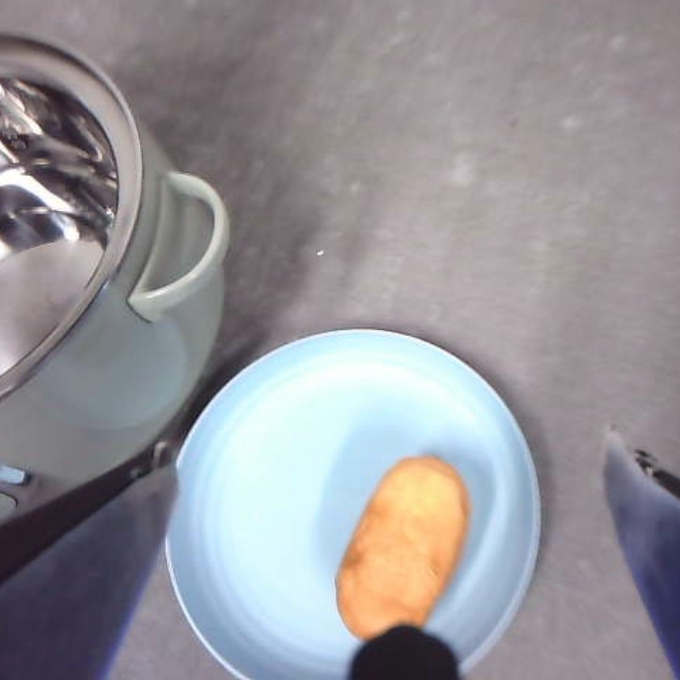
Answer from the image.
1. how far is the plate at column 284, row 425 in front of gripper along the direction its pointing
~220 mm
2. For alignment with the plate at column 284, row 425, would you move the gripper left or right?
left
